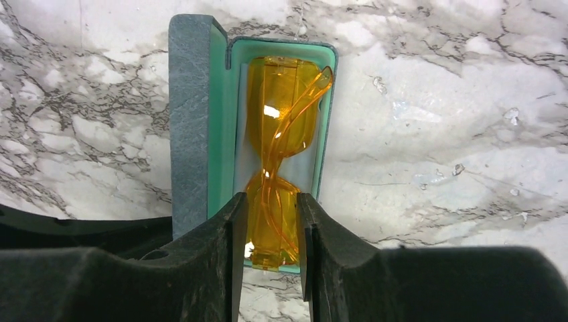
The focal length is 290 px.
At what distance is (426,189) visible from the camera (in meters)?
0.203

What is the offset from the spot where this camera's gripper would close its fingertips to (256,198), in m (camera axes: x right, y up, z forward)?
(-0.014, -0.006, 0.048)

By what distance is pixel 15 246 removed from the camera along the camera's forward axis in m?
0.123

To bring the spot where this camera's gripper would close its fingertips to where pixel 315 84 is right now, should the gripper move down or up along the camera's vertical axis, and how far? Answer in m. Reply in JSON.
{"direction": "up", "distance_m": 0.063}

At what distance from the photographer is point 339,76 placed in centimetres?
18.9

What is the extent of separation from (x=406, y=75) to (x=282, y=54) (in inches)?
3.14

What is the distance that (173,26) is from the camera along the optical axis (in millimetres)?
112

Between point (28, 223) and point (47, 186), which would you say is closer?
point (28, 223)

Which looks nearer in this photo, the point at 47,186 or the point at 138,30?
the point at 138,30

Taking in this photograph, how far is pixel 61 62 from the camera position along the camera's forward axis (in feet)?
0.684

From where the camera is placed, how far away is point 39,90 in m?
0.217

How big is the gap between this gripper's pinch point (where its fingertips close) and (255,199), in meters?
0.051

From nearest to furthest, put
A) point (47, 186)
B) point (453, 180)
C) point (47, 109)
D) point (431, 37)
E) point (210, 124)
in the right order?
point (210, 124), point (431, 37), point (453, 180), point (47, 109), point (47, 186)

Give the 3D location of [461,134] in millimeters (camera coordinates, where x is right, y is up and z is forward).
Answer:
(115, 19, 190)

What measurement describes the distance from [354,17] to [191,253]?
6.56 inches

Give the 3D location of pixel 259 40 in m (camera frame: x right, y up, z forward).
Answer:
(-0.016, 0.075, 0.177)

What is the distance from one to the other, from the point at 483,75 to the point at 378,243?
0.437 feet

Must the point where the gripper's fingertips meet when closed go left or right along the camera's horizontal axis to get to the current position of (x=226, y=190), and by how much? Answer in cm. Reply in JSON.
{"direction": "left", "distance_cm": 3.3}

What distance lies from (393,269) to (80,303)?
0.035m

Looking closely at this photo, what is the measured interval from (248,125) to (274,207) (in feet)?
0.192

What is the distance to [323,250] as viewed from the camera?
3.03 inches

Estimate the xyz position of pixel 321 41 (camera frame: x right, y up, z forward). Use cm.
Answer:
(2.2, 7.7, 18.4)

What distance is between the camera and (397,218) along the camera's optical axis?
0.212 meters

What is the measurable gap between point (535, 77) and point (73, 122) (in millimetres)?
320

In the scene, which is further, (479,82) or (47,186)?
(47,186)

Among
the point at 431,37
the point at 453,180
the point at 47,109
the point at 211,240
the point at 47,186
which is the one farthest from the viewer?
the point at 47,186

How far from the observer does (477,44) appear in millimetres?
174
